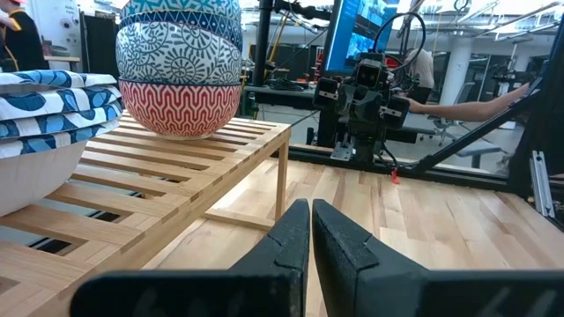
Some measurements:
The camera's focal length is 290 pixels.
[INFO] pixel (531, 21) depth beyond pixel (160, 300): 384 cm
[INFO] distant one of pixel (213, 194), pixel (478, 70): Pixel (478, 70)
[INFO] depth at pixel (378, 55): 60 cm
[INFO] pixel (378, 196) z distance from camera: 60 cm
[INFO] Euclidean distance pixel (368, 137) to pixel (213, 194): 60 cm
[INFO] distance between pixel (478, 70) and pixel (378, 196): 476 cm
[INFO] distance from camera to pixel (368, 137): 73 cm
